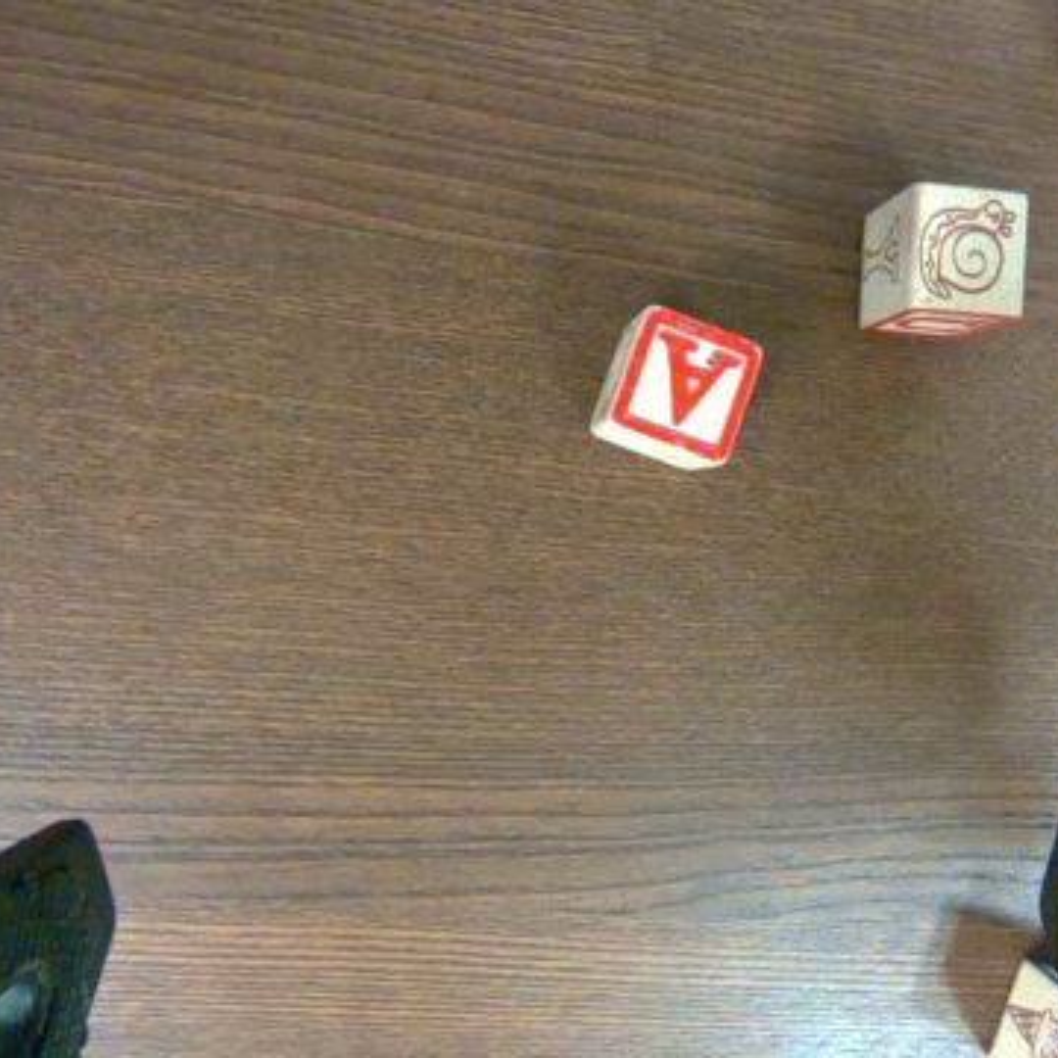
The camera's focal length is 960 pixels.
required jaw opening for the red-faced cube @ [683, 377] ... 3.2 cm
width of the snail-print block @ [944, 236] ... 3.8 cm
